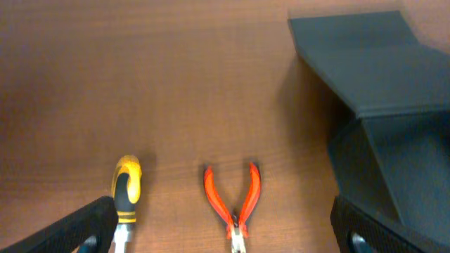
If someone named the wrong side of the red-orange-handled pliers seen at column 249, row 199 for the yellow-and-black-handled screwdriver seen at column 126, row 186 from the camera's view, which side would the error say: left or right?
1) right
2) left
1
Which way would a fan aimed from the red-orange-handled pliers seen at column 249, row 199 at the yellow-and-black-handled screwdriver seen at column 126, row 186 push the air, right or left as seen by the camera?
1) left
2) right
1
